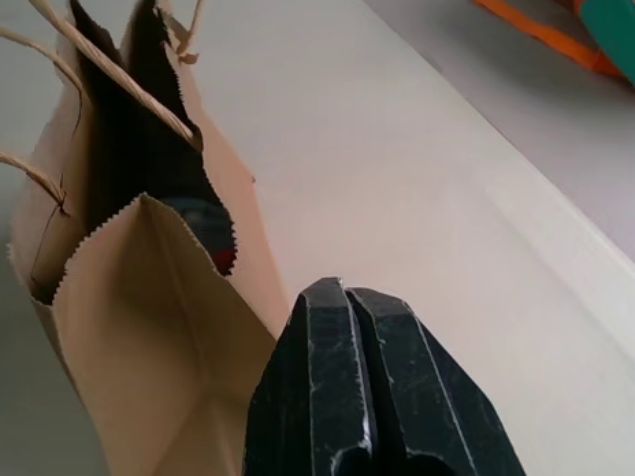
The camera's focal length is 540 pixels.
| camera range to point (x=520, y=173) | 40.1 centimetres |
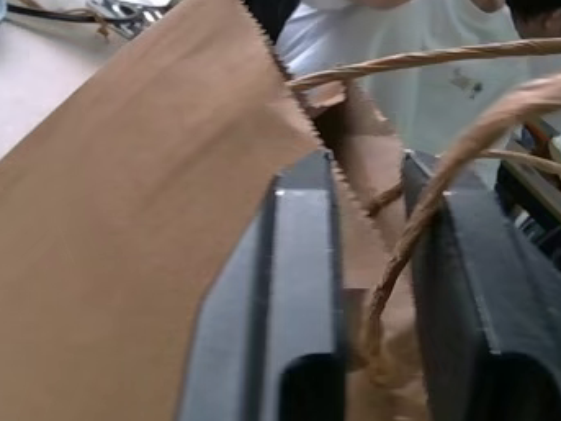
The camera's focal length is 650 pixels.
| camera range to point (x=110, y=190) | 16.0 centimetres |
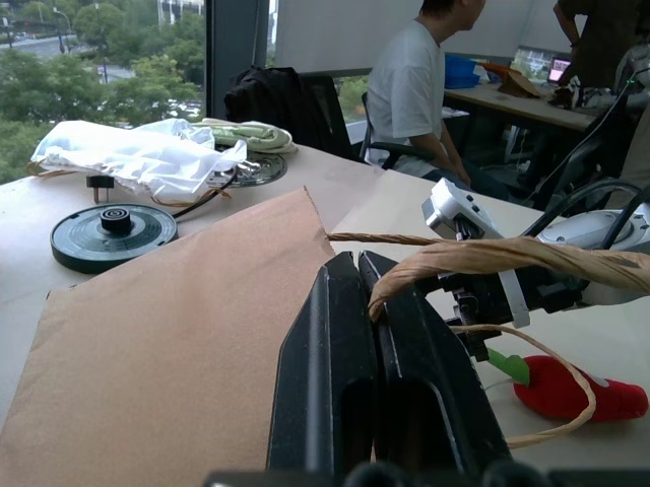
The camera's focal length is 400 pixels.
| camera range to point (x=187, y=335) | 14.4 centimetres |
